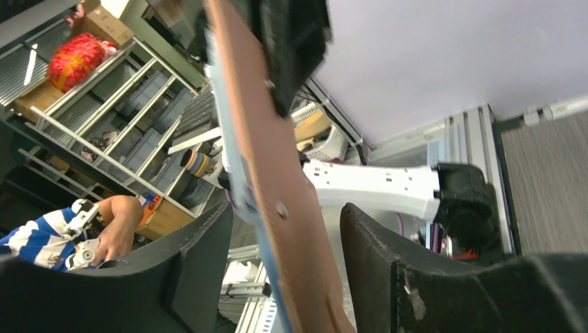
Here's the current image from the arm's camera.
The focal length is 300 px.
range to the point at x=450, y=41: 22 inches
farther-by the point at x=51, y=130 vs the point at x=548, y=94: 99 inches
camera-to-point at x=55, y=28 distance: 137 inches
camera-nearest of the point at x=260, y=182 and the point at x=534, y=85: the point at x=260, y=182
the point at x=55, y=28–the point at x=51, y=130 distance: 52 inches
